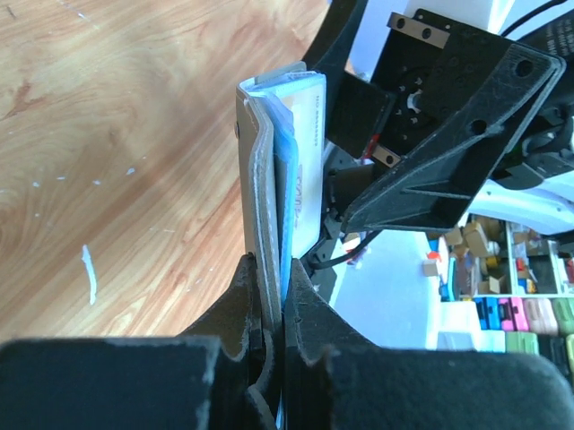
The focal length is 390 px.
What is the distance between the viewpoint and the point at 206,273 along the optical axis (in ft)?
0.979

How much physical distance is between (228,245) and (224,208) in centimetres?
3.2

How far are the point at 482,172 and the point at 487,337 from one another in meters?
4.126

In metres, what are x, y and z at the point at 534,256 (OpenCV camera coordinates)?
(2.640, 0.445, 4.156)

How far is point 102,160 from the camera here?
0.772ft

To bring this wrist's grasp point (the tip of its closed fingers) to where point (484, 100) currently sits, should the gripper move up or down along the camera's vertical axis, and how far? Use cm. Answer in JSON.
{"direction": "up", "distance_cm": 7.5}

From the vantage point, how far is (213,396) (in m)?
0.031

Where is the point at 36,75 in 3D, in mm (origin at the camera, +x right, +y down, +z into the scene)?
(-137, -76, 207)

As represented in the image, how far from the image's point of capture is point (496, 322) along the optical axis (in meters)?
3.860

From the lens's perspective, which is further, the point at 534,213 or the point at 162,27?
the point at 534,213

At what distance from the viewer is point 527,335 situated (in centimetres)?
367.2

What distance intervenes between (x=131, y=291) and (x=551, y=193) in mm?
448

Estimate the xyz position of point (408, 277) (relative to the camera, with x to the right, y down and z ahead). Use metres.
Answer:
(0.235, 0.121, 0.754)

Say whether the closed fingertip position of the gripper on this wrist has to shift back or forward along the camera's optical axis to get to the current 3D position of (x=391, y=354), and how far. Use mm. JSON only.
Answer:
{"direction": "back", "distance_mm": 115}

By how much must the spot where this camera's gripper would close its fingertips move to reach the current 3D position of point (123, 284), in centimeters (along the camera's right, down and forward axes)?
(-9.6, 2.4, 8.7)

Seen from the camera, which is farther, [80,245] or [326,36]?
[326,36]

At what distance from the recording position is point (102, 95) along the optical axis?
241 mm

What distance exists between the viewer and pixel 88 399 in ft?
0.100

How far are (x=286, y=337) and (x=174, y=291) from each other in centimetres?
20.8

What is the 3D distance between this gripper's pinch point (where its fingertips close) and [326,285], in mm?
312

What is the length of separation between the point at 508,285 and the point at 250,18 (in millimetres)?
4515

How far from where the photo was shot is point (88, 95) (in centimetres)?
23.3

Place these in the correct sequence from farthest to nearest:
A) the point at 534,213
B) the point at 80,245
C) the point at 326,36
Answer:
the point at 534,213
the point at 326,36
the point at 80,245

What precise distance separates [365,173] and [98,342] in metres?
0.436

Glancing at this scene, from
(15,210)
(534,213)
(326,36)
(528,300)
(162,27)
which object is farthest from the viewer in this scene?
(528,300)

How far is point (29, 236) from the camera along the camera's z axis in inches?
7.62

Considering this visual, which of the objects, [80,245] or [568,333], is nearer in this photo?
[80,245]
